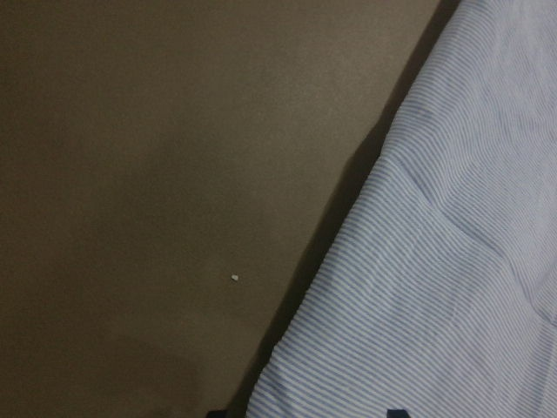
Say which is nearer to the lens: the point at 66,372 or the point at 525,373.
I'd say the point at 66,372.

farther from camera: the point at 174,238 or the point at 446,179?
That would be the point at 446,179.

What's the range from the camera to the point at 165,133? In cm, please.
It's 14.4 cm away.

